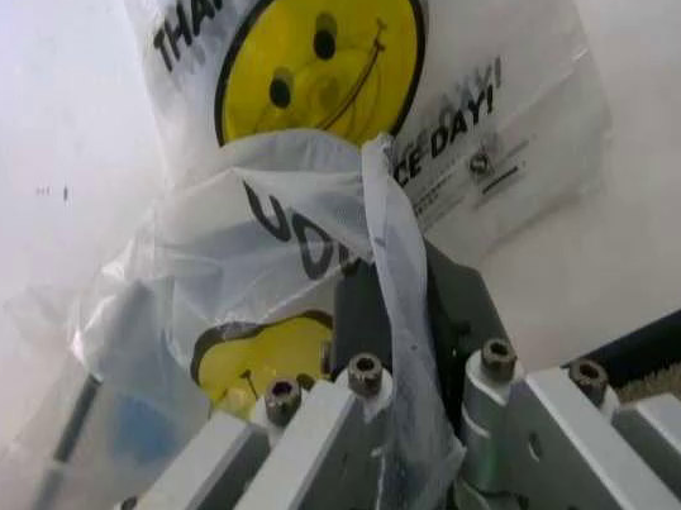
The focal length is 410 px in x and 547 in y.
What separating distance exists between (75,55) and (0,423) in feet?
1.43

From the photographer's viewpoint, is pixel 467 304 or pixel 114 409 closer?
pixel 467 304

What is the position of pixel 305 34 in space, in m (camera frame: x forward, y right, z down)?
(0.267, -0.022, -0.107)

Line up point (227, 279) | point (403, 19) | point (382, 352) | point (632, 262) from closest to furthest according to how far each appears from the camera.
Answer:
1. point (382, 352)
2. point (227, 279)
3. point (403, 19)
4. point (632, 262)

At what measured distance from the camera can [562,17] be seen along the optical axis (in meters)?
0.27

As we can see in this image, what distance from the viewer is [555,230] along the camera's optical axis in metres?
0.35

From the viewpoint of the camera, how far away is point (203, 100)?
0.28 metres

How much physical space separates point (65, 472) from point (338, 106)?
221 millimetres

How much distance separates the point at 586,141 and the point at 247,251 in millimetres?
278

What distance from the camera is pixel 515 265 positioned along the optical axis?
368mm

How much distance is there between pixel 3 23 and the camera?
302 mm

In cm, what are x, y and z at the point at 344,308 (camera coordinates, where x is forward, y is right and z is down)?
(10.6, 0.1, 1.0)

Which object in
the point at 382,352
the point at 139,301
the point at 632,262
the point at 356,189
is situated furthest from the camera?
the point at 632,262

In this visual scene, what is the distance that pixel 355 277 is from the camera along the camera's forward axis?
4.49 inches

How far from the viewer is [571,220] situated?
34.3cm

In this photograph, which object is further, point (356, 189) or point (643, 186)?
point (643, 186)

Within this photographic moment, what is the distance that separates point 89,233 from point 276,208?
320 mm

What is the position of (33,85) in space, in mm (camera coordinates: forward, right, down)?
(323, -236, -98)

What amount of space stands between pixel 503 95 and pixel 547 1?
0.05 meters

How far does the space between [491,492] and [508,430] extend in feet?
0.05

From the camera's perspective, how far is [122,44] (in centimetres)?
30.2

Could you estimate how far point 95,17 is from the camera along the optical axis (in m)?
0.29
